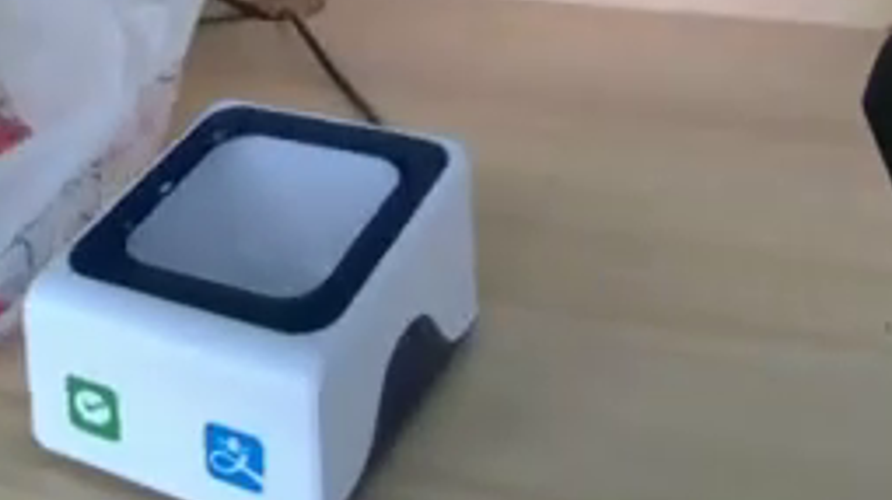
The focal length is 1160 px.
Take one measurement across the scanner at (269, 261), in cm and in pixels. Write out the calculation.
Actual size ≈ 12.6 cm
Edges: (181, 497), (323, 118)
Size in the image = sqrt((323 - 181)^2 + (497 - 118)^2) = 405 px
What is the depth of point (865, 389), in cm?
35.1
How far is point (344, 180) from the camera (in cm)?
35.2
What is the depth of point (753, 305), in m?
0.392
